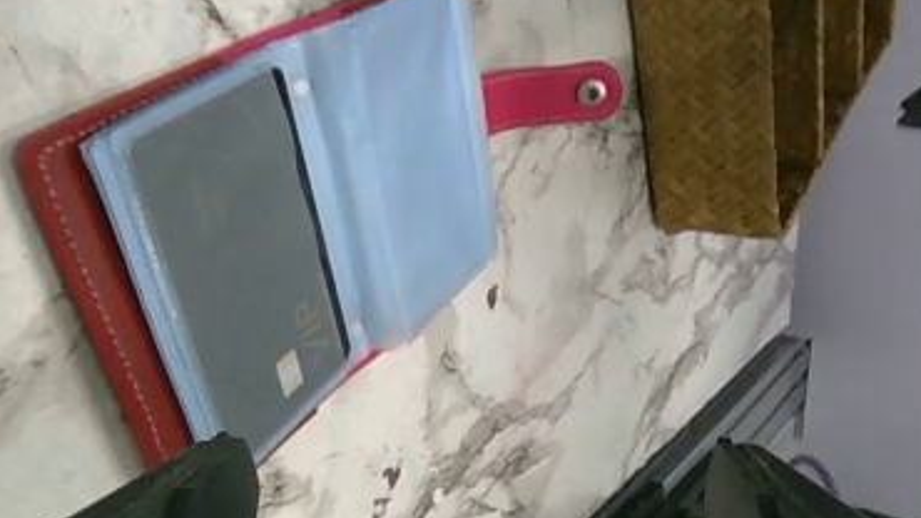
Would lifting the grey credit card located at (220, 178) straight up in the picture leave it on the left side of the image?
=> yes
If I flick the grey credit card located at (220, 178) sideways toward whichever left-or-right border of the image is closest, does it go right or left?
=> left
